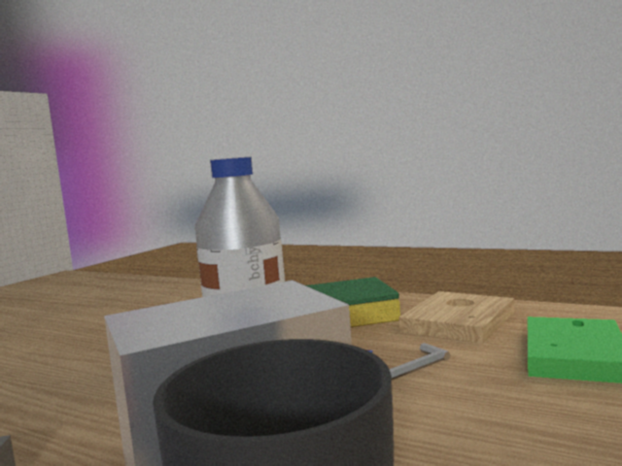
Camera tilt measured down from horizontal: 8 degrees
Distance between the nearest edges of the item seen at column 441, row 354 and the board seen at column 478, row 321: 2.9 cm
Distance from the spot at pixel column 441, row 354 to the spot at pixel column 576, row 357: 8.6 cm
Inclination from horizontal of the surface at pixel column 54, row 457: 0 degrees
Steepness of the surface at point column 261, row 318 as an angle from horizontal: 1 degree
